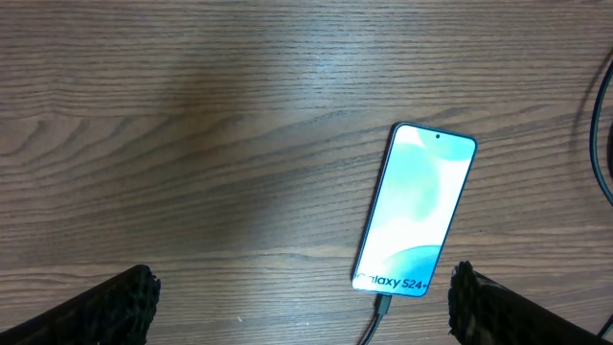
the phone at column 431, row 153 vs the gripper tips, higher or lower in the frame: higher
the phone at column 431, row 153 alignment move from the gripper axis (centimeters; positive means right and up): (10.5, -2.8)
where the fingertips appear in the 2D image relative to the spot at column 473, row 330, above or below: above
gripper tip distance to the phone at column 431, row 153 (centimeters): 20.3
